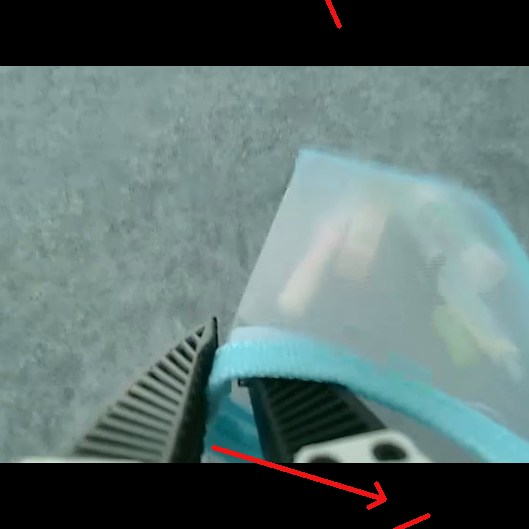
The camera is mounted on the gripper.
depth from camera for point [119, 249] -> 23.4 cm
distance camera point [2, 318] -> 21.7 cm
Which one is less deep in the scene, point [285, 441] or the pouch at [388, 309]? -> point [285, 441]
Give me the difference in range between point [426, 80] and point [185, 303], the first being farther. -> 6.9 cm
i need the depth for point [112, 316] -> 21.6 cm
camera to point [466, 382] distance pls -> 17.8 cm
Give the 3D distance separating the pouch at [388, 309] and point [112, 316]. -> 13.8 cm
